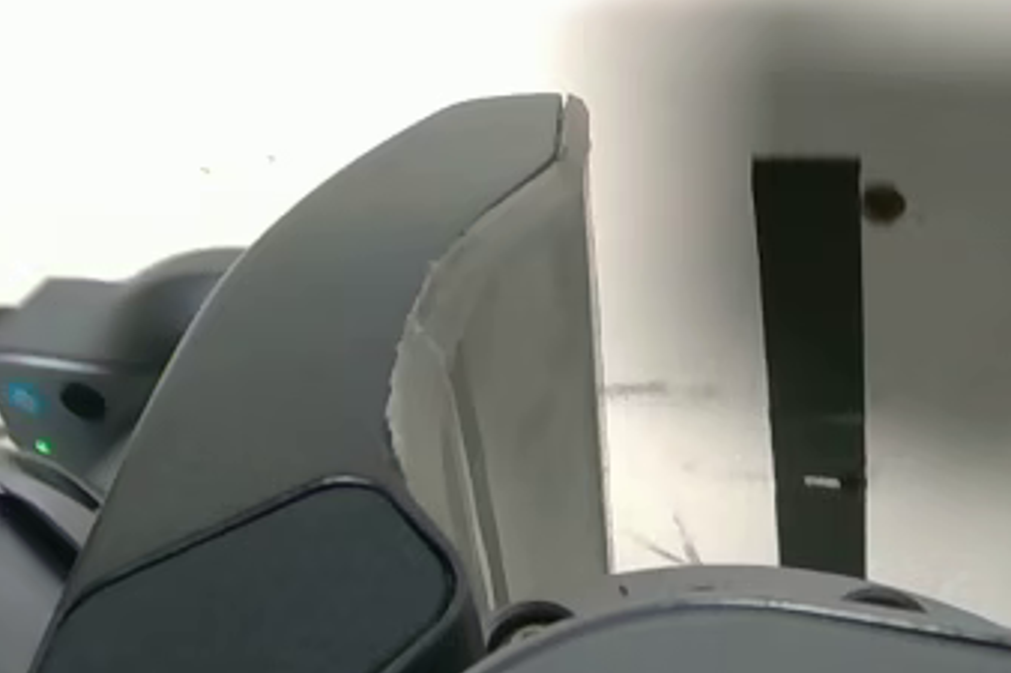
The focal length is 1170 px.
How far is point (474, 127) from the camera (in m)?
0.109
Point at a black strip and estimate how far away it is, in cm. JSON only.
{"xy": [806, 201], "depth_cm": 22.3}
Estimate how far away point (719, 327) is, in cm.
24.3
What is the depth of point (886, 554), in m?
0.266
